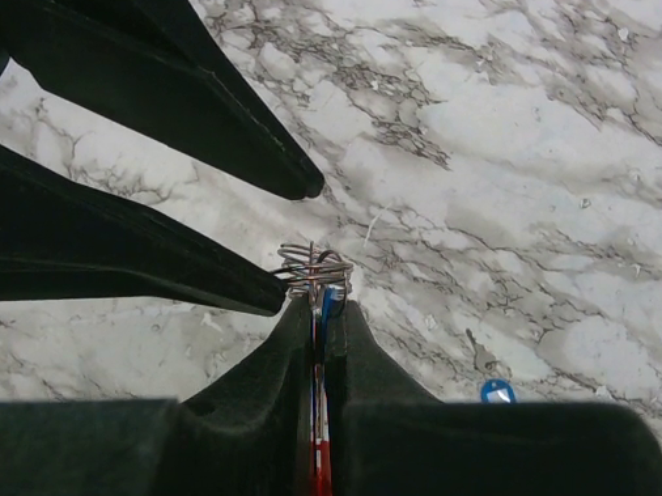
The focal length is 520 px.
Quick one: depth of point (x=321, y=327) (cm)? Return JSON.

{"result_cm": 12.1}

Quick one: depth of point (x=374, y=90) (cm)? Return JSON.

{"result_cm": 41.0}

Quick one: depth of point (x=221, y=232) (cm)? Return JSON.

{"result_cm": 39.2}

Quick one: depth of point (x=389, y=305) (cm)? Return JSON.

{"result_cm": 36.7}

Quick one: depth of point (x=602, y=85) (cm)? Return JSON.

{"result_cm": 39.5}

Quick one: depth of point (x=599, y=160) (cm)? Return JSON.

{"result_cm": 38.0}

